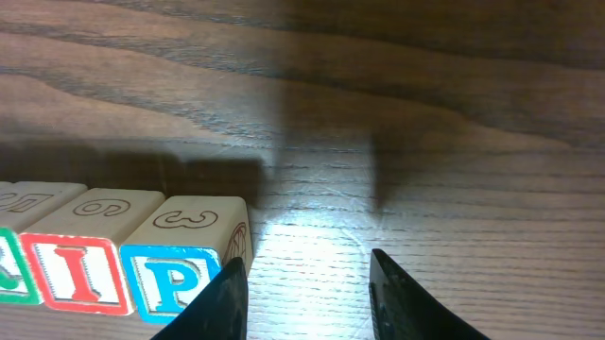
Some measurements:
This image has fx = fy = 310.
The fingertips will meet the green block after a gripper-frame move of 0.089 metres to the left, 0.005 metres down and 0.001 metres back.
